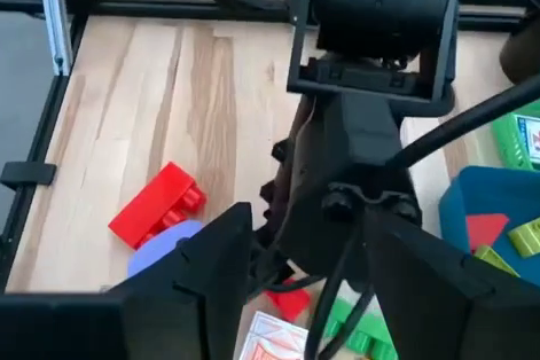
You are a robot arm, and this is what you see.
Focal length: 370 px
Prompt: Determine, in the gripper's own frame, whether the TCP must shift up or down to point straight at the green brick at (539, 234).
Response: down

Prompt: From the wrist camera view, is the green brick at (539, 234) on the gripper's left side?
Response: no

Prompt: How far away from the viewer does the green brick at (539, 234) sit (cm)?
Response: 40.7 cm

